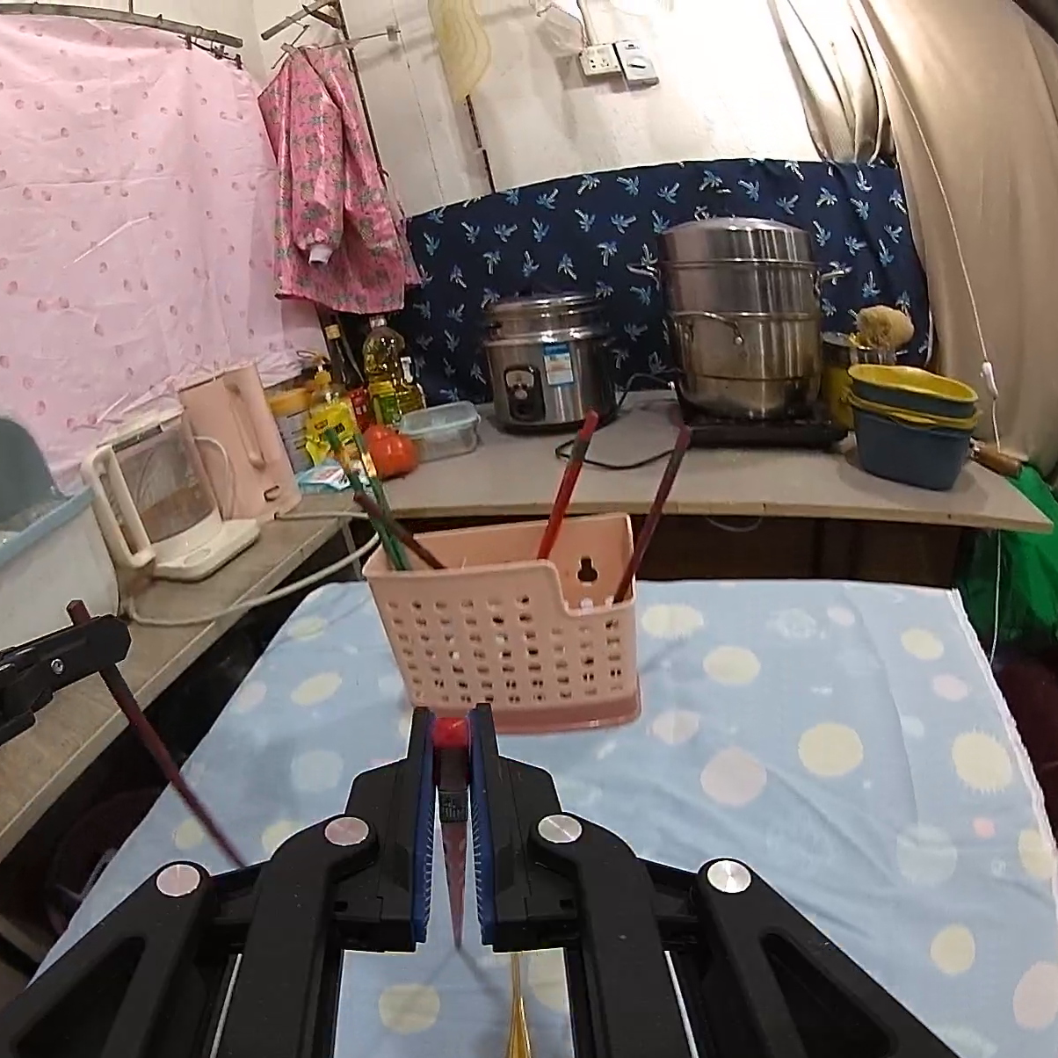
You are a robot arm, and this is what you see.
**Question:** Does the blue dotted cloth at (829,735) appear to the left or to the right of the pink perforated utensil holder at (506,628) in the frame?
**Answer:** right

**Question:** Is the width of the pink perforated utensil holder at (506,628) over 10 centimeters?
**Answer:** yes

